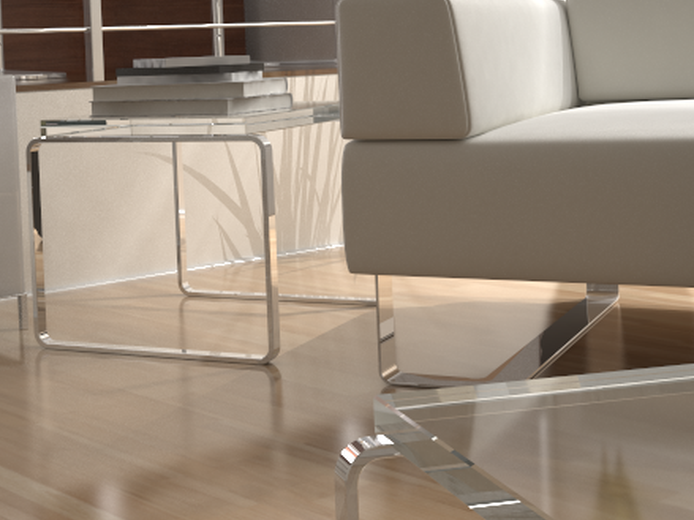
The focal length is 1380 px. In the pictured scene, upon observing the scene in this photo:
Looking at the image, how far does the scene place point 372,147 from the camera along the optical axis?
6.29 feet

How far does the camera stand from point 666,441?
2.99 ft

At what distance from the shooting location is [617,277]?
5.97 feet

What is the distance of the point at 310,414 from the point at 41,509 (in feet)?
1.59

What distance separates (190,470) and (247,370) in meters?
0.52

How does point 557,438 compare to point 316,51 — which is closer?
point 557,438

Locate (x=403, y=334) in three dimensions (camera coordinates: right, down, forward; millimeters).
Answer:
(96, 126, 2470)

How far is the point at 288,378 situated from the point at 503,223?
1.59 feet

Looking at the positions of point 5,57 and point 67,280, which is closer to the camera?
point 67,280

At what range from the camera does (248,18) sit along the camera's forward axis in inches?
197

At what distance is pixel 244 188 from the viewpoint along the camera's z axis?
3.32m

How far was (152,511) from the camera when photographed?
5.13 ft

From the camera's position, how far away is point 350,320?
2605mm

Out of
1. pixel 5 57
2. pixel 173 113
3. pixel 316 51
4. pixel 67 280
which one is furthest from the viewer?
pixel 316 51

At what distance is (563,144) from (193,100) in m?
0.73

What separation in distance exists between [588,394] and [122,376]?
1281 millimetres

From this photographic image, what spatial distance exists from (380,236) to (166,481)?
47 cm

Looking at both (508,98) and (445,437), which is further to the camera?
(508,98)

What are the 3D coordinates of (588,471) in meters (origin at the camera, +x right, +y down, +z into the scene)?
(0.14, 0.12, 0.85)

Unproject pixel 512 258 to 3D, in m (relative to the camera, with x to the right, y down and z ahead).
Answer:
(0.22, 0.00, 1.86)

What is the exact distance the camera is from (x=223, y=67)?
232cm

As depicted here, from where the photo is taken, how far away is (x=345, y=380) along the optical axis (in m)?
2.15

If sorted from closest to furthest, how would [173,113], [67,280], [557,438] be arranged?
1. [557,438]
2. [173,113]
3. [67,280]
